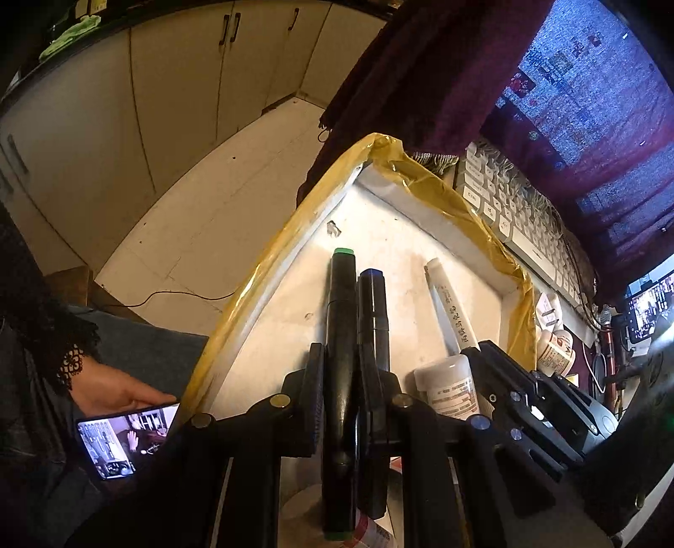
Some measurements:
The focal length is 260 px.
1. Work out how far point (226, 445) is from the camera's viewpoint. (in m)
0.062 m
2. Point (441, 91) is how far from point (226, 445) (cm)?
24.4 cm
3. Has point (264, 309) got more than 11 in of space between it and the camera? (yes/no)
No
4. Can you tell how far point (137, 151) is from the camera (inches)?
21.3 in
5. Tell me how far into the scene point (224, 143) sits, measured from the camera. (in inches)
39.4 in
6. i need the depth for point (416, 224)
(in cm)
18.6 cm
